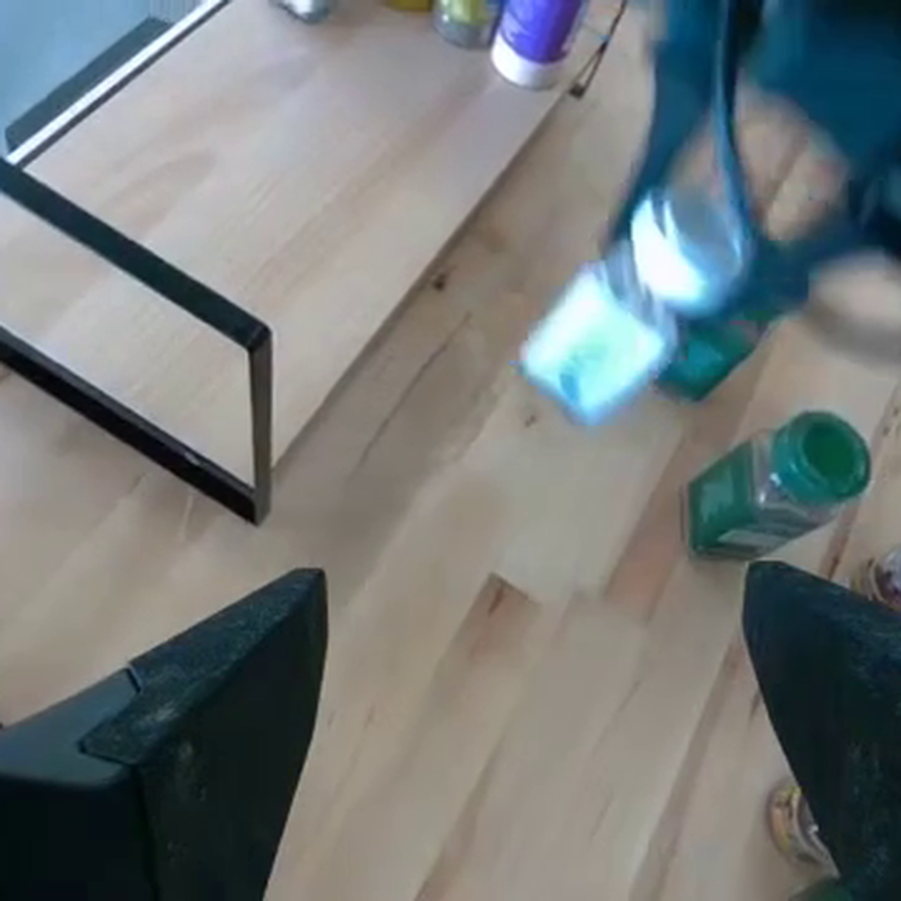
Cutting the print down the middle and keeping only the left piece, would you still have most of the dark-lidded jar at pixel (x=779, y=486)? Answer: no
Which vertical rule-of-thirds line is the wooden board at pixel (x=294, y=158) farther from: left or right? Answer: right
